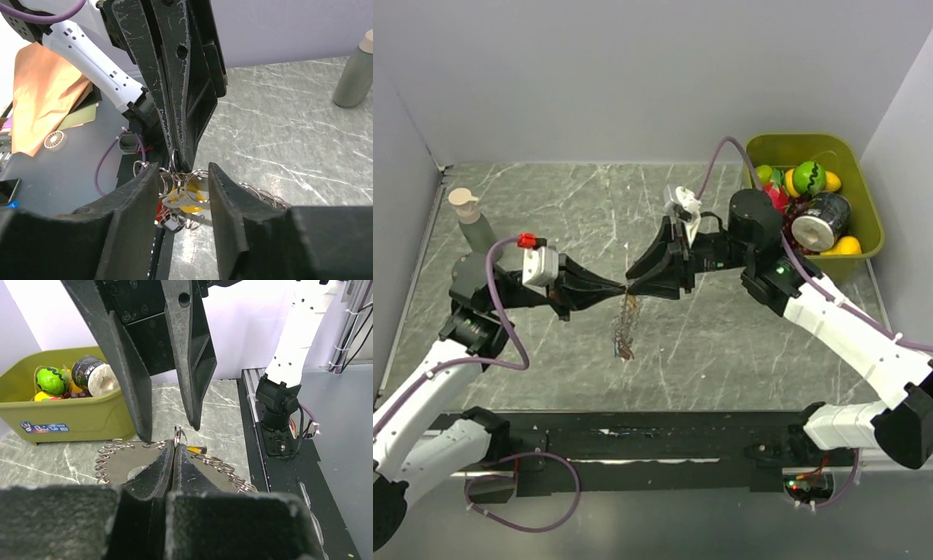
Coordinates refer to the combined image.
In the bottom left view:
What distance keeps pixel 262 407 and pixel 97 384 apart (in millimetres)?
458

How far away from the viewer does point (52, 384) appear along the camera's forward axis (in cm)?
62.7

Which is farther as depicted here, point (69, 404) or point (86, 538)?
point (69, 404)

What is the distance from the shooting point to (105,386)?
2.035 feet

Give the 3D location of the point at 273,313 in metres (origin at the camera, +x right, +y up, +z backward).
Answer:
(0.265, 0.327, -0.687)

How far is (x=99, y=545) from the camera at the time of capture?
3.0 cm

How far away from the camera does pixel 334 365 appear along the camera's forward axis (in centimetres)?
73.9

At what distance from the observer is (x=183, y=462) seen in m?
0.106

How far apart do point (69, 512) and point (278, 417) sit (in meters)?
0.560

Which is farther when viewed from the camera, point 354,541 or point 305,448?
point 305,448

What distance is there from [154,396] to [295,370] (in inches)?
17.34

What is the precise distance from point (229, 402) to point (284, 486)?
0.304 meters

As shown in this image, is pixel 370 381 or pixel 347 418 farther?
pixel 370 381

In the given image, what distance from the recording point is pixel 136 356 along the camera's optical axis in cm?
17.1

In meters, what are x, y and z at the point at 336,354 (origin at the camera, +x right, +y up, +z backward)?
(0.482, 0.215, -0.725)

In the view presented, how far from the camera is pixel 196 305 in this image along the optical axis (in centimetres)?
15.9

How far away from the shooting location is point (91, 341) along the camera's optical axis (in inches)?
30.86
